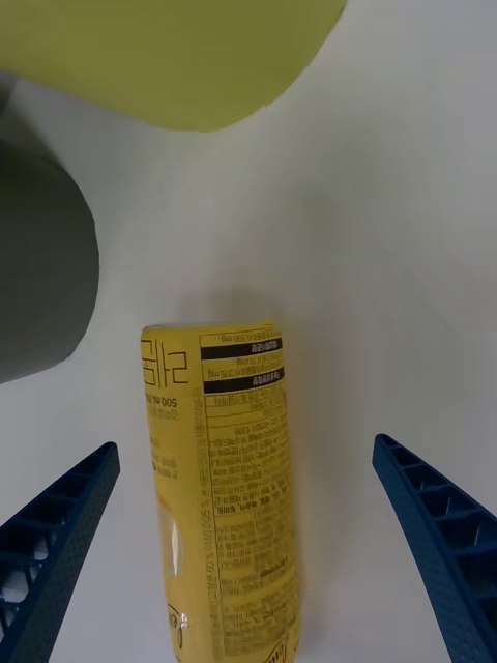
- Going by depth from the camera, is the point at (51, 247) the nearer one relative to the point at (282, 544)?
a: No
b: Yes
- a
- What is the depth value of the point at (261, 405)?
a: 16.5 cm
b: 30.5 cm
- a
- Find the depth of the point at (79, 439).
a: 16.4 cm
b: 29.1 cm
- b
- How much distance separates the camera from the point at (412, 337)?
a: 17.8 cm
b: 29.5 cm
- a
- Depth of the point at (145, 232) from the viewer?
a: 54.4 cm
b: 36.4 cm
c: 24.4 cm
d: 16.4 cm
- c
